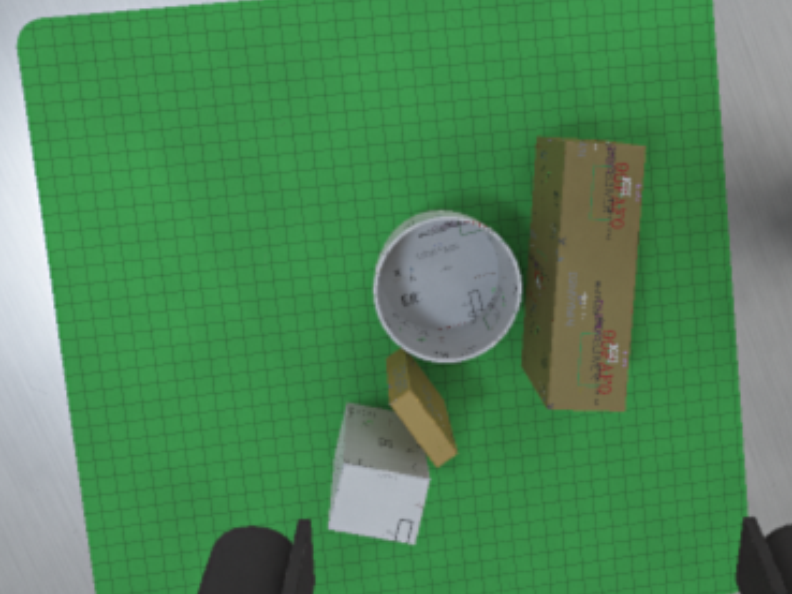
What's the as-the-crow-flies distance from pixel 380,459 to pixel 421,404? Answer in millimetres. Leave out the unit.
33

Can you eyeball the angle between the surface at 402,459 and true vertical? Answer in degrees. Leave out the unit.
0

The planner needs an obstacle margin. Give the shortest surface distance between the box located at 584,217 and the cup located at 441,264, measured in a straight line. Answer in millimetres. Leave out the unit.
12

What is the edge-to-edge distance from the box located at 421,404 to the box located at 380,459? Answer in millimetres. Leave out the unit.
4

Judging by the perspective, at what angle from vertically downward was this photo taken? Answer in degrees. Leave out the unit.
11

